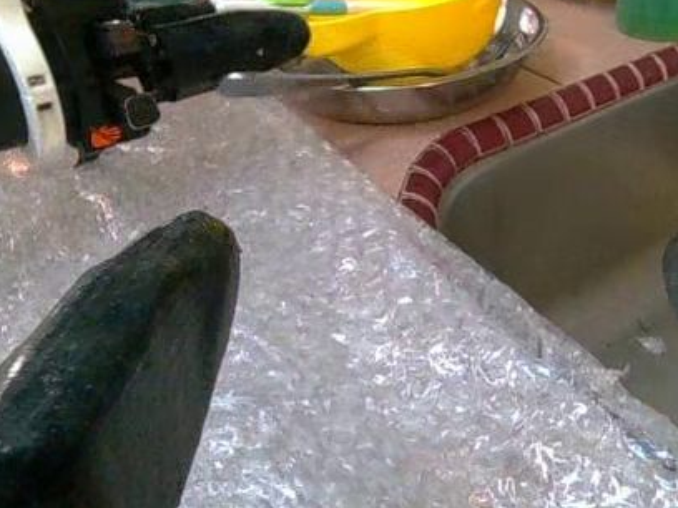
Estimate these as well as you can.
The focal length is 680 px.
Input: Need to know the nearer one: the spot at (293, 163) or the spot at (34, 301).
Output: The spot at (34, 301)
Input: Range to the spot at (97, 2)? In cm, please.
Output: Around 25.4 centimetres
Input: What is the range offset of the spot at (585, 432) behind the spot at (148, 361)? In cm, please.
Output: Around 7.5 centimetres
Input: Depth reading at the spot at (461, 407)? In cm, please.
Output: Around 16.0 centimetres
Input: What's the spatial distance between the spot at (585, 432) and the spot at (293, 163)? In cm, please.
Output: Around 16.8 centimetres
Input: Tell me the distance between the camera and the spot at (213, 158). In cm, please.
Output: Around 29.5 centimetres
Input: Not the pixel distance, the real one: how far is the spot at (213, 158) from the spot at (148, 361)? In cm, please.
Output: Around 23.2 centimetres
